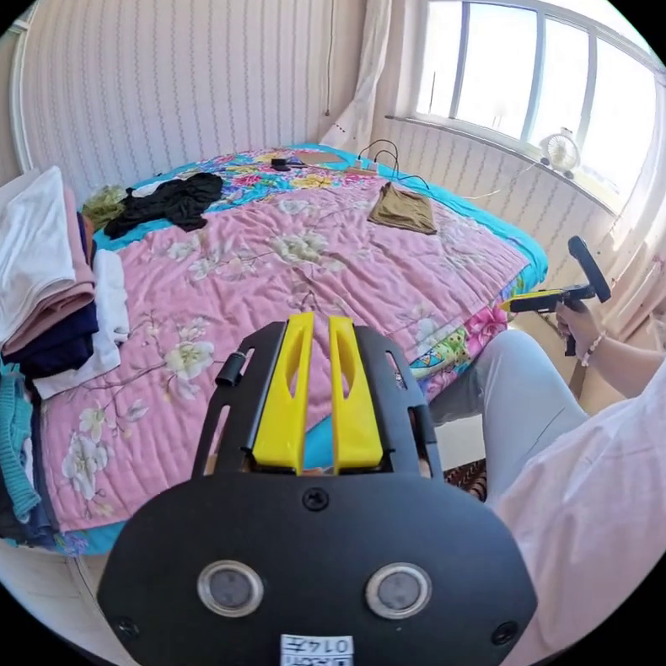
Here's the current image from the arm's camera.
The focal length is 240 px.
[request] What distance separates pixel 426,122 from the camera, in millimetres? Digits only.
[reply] 1352
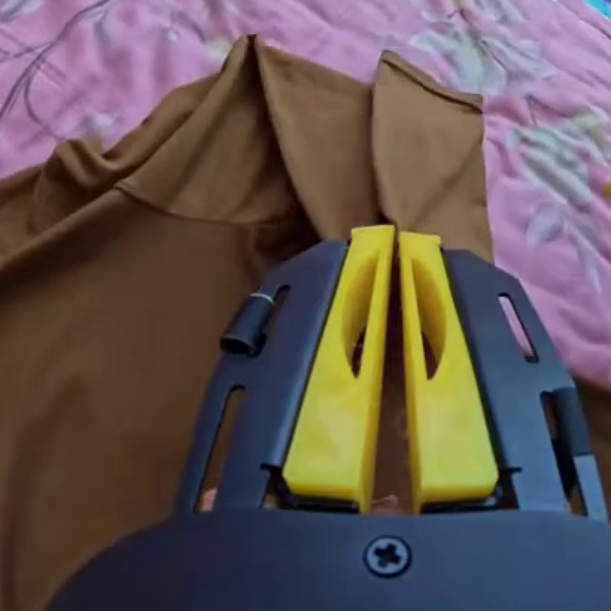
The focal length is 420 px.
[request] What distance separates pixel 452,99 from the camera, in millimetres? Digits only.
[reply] 291
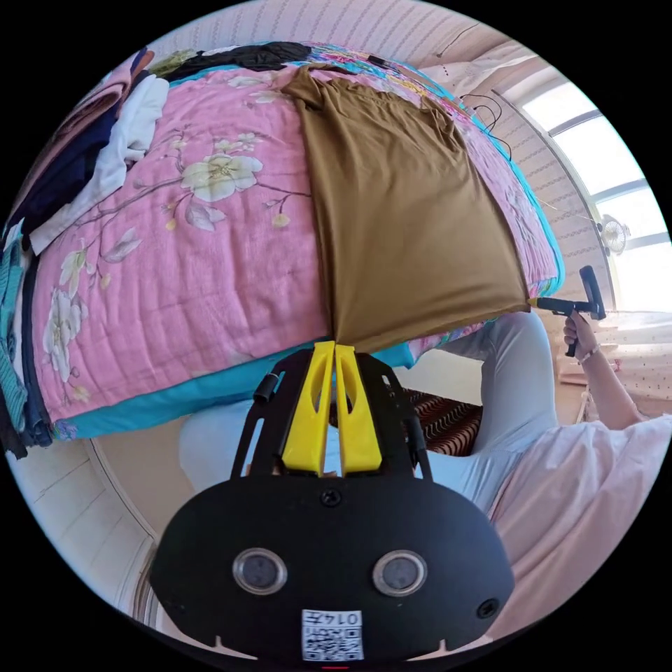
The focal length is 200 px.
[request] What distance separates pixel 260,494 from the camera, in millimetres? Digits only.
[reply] 45
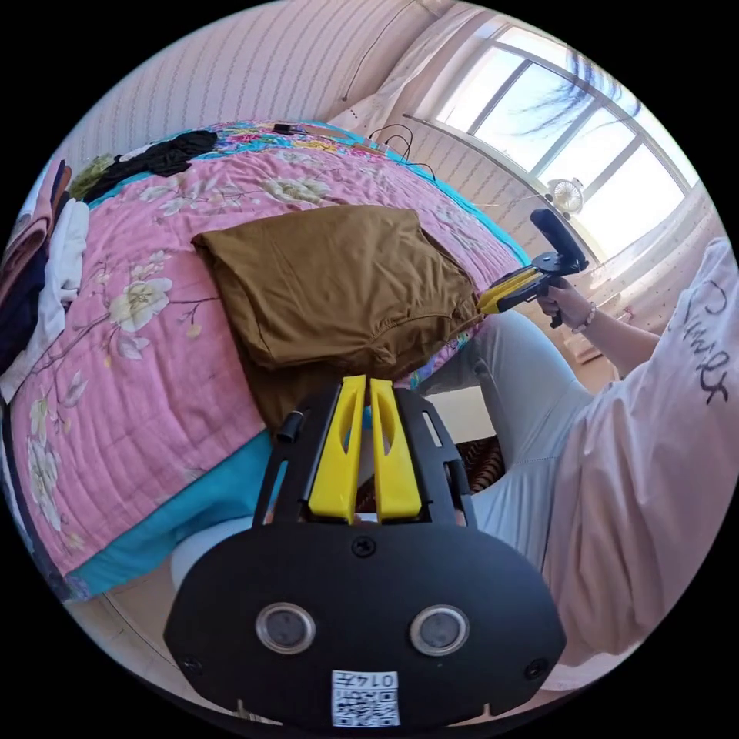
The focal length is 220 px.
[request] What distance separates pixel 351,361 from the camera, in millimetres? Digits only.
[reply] 242
